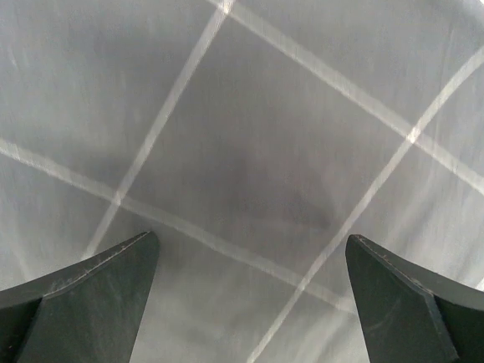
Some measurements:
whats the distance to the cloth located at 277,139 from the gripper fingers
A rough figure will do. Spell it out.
Forty-seven millimetres.
